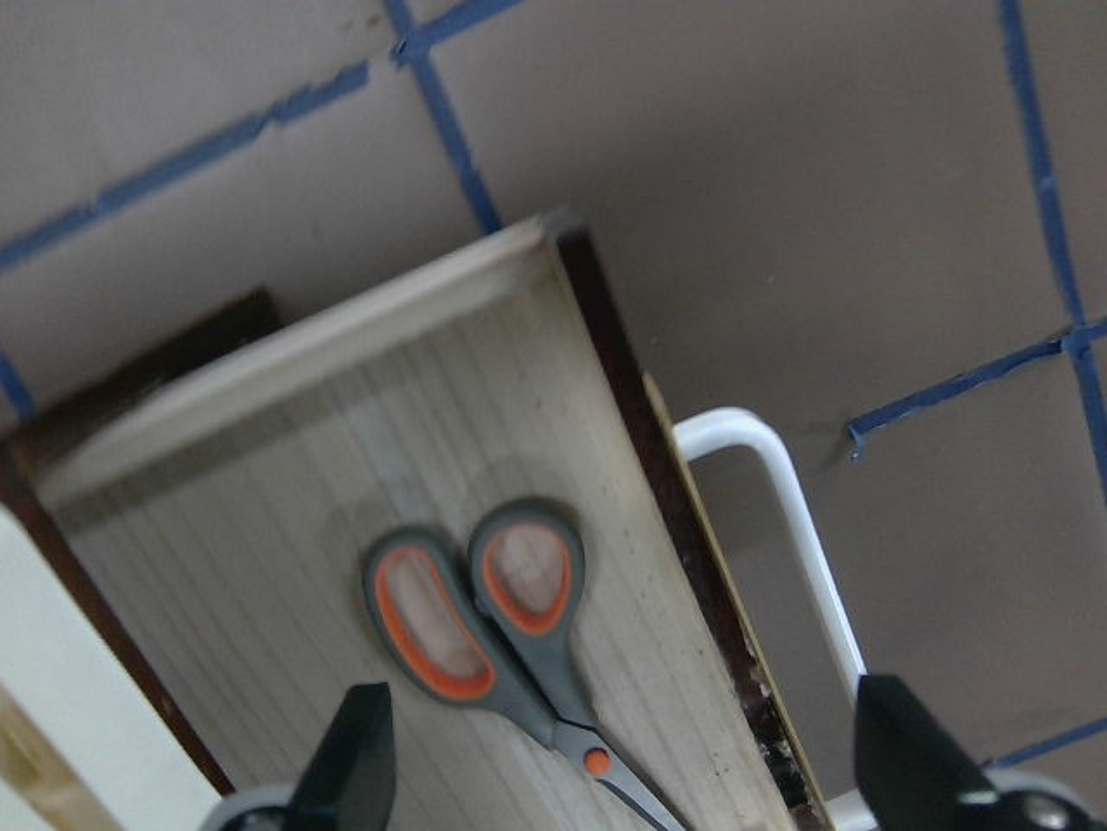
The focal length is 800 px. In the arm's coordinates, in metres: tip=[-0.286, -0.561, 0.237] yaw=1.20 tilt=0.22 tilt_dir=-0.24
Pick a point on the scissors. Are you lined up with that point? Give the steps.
Scissors: at (524, 546)
Where the gripper would land: (583, 476)
Offset right in the picture ≈ -0.021 m
Offset up in the picture ≈ -0.025 m
Picture right, in the arm's axes = (cos(yaw), sin(yaw)) = (cos(1.20), sin(1.20)) = (0.362, 0.932)
Picture up, in the arm's axes = (-sin(yaw), cos(yaw)) = (-0.932, 0.362)
Move = offset right × picture right + offset up × picture up = -0.021 × (0.362, 0.932) + (-0.025) × (-0.932, 0.362) = (0.016, -0.029) m
Goal = tip + move = (-0.286, -0.561) + (0.016, -0.029) = (-0.270, -0.590) m
Length of the move = √(0.016² + (-0.029)²) = 0.033 m
Lined up (within 0.02 m)? 0.033 ≥ 0.02, so no
